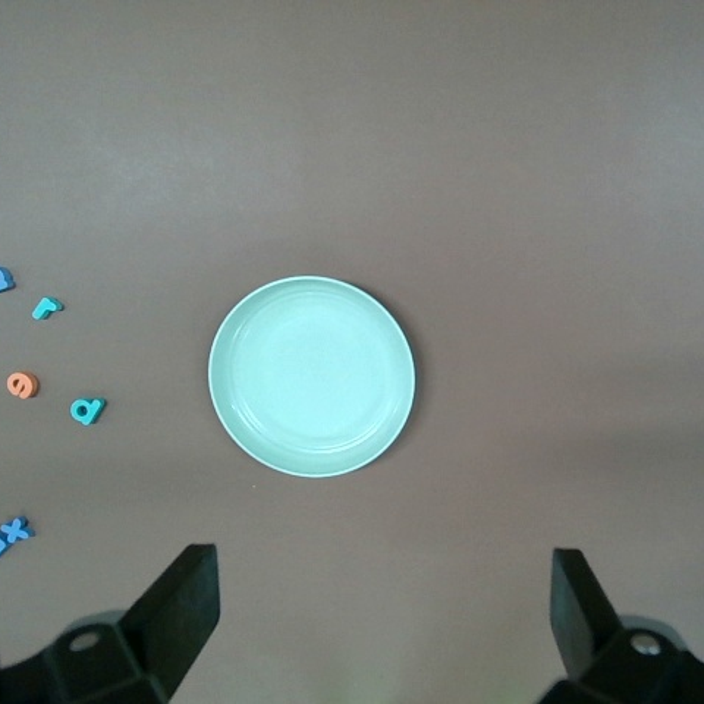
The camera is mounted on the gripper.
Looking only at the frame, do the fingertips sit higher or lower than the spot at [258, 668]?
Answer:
Higher.
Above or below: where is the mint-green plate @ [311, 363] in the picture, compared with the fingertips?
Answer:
Above.
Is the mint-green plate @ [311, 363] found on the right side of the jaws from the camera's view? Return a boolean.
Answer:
False
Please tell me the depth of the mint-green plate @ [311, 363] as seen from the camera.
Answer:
About 563 millimetres.
